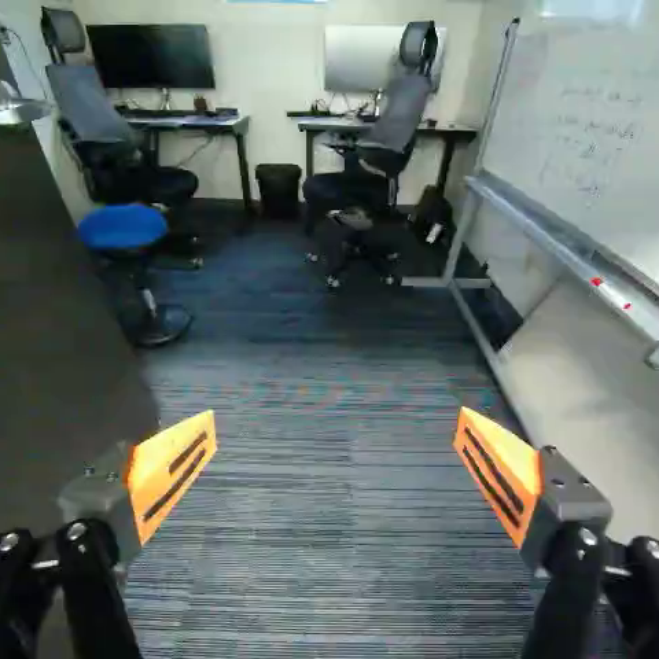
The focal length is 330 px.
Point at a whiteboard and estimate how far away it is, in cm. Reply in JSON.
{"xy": [623, 124], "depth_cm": 79.6}
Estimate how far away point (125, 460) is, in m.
0.131
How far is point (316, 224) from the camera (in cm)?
287.1
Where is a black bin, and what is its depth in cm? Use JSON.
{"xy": [279, 179], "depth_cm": 276.1}
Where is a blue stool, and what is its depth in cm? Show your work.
Pixel: (120, 234)
Edge pixels: (113, 207), (174, 339)
Size in pixels = √((174 - 113)² + (339 - 207)²) = 145 px
Real size ≈ 59.6 cm
Depth = focal length · real size / size in pixels = 330 · 59.6 / 145 = 135.6 cm
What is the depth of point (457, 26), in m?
2.306
